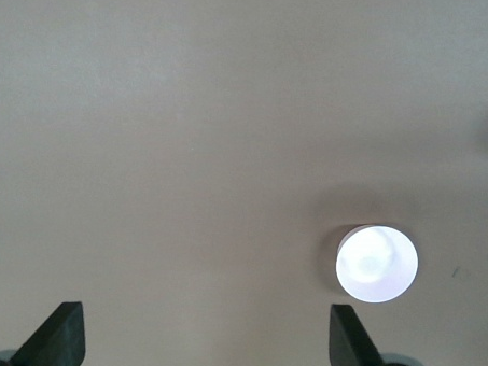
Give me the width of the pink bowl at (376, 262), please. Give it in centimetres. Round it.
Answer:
Something like 12 cm.
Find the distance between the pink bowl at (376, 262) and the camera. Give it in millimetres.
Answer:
I'd say 643 mm.
